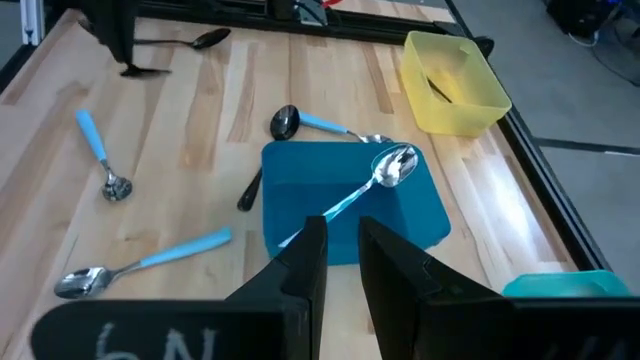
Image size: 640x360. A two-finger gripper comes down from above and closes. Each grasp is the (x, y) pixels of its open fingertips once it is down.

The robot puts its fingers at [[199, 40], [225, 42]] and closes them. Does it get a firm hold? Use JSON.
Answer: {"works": false, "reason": "too_narrow"}

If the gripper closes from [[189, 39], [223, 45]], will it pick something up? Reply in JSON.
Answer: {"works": false, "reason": "slips"}

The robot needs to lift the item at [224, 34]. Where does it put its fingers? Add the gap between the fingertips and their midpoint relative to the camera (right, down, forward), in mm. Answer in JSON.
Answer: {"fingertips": [[188, 38], [209, 53]], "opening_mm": 53, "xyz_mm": [-195, -219, 533]}

